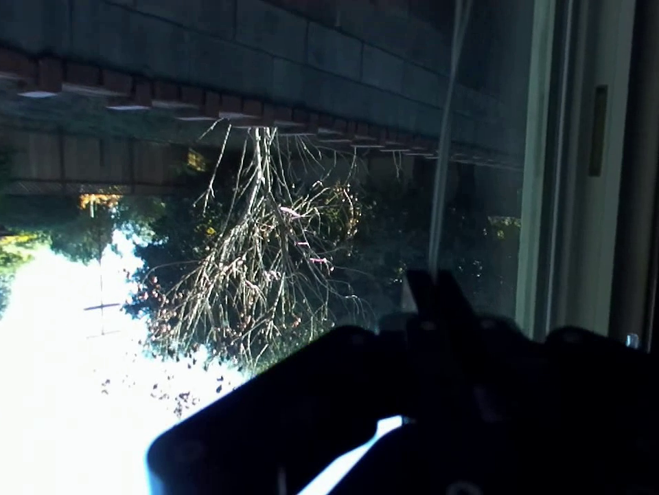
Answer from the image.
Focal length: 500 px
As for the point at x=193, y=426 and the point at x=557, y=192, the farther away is the point at x=557, y=192.
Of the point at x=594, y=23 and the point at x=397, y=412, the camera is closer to the point at x=397, y=412.
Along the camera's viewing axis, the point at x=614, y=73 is 0.58 m out.
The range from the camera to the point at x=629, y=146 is 0.58 m.
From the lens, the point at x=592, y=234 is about 0.60 m away.
